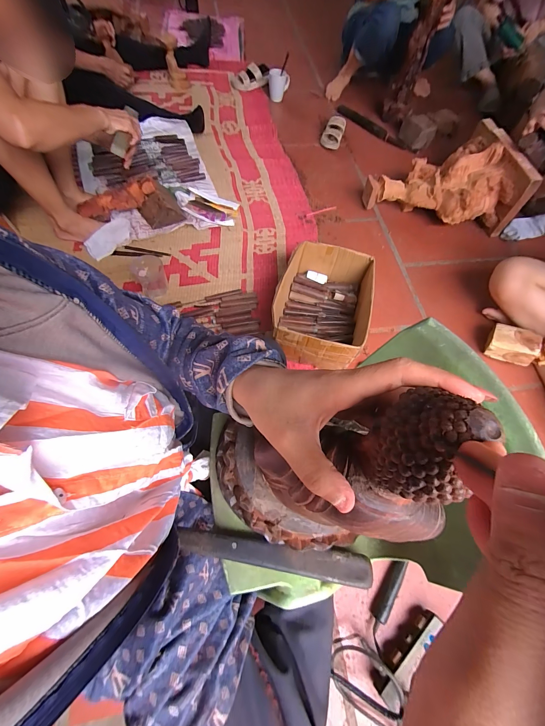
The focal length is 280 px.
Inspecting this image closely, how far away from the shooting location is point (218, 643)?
0.375 m

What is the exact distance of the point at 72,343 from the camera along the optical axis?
0.209m

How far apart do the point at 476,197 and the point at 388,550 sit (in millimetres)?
1142

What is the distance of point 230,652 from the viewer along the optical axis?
374 mm

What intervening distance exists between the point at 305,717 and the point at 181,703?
0.505 ft

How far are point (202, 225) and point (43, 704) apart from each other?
1.077m

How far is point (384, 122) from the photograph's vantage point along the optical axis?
4.507 ft

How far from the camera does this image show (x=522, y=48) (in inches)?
50.02

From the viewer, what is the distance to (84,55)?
1062 millimetres

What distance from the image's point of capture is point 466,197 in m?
0.937

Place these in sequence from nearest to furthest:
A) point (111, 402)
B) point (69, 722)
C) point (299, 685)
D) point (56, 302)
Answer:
point (56, 302), point (111, 402), point (299, 685), point (69, 722)

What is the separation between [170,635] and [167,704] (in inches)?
2.73

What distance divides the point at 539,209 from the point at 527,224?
0.182 ft

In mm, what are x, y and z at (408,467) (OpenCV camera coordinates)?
(64, 49, 132)

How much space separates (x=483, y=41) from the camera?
1303 millimetres

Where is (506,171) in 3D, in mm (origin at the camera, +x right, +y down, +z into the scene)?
(802, -659, 960)

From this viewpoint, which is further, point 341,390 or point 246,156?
point 246,156

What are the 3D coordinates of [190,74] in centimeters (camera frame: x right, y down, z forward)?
(-38.4, -134.9, 130.7)

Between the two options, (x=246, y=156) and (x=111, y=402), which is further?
(x=246, y=156)

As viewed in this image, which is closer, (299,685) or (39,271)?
(39,271)

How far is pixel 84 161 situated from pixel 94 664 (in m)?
1.387

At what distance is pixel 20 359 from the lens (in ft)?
0.571

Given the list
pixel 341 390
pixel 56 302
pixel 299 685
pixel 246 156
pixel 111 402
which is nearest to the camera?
pixel 341 390
